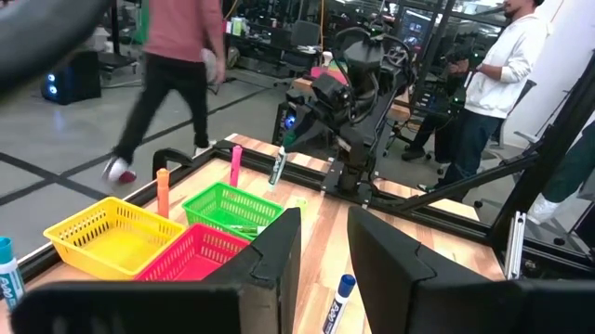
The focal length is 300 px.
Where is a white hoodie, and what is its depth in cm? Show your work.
Pixel: (493, 94)
Endpoints: (487, 54), (526, 76)
Apparent size = sqrt((526 - 487)**2 + (76 - 54)**2) = 45 px
Real size ~ 25.9 cm
Distance from the camera = focal length * real size / apparent size = 300 * 25.9 / 45 = 172.7 cm
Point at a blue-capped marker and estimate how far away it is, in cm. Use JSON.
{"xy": [341, 297], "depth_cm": 36.2}
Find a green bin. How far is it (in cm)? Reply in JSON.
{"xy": [224, 208], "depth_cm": 61.3}
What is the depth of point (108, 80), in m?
3.745
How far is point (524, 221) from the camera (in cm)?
63.8
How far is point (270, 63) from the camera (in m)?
5.063
